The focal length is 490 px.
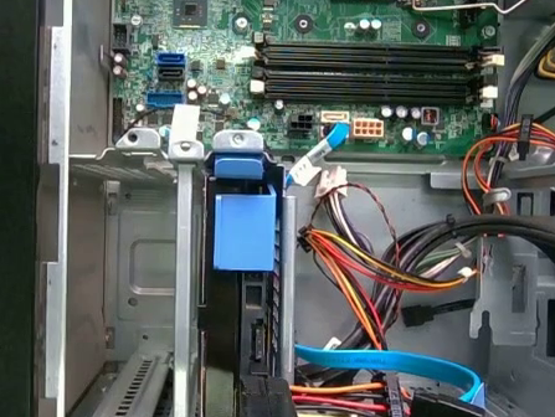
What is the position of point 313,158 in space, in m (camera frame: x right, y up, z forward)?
(0.018, 0.026, 0.263)

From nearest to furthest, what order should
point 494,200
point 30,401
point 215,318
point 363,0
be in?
point 30,401
point 215,318
point 494,200
point 363,0

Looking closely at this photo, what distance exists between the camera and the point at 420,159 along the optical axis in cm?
32.7

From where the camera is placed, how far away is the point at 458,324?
1.103 ft

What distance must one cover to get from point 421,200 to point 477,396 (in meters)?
0.196

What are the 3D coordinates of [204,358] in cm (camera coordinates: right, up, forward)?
(-2.6, -5.3, 17.1)

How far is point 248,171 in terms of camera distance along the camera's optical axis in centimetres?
16.4

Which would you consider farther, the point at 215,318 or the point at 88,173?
the point at 88,173

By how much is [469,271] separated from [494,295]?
2.3 cm

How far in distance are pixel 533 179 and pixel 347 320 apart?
0.455ft

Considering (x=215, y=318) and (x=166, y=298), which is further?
(x=166, y=298)

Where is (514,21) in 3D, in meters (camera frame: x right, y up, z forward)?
(0.155, 0.123, 0.335)

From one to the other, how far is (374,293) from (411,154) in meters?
0.101

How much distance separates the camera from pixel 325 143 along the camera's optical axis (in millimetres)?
262

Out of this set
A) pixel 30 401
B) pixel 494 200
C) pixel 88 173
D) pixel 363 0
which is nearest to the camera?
pixel 30 401

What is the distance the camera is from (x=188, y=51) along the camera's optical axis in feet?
0.991

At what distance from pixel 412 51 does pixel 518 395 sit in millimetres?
215

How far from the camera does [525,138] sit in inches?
11.12

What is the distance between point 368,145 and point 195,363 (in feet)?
0.630

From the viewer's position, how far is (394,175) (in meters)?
0.327

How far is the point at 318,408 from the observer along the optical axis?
6.76 inches

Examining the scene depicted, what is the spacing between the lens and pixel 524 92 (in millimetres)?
335
